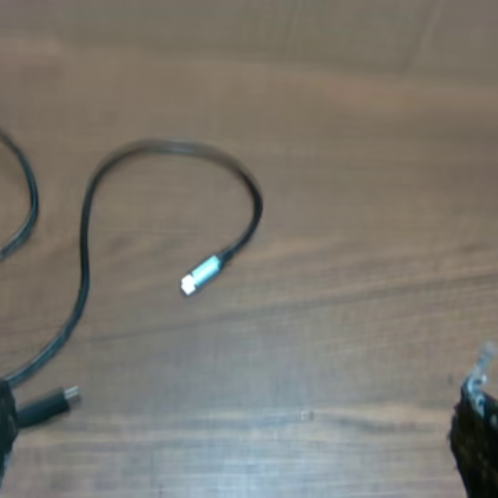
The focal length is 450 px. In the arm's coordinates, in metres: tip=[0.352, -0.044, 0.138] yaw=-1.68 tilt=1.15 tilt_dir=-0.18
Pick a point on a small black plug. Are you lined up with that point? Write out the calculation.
Small black plug: pixel (47, 406)
Going straight down, the gripper lands: below the image
Offset right in the image: about -0.074 m
Offset up in the image: about 0.045 m
Image right, in the arm's axes = (cos(yaw), sin(yaw)) = (cos(-1.68), sin(-1.68)) = (-0.109, -0.994)
Image up, in the arm's axes = (-sin(yaw), cos(yaw)) = (0.994, -0.109)
Move = offset right * image right + offset up * image up = -0.074 * (-0.109, -0.994) + 0.045 * (0.994, -0.109) = (0.053, 0.069) m
New position = tip + move = (0.352, -0.044) + (0.053, 0.069) = (0.405, 0.025) m
Distance to move = sqrt(0.053^2 + 0.069^2) = 0.087 m
Lined up (within 0.02 m)? 0.087 >= 0.02, so no
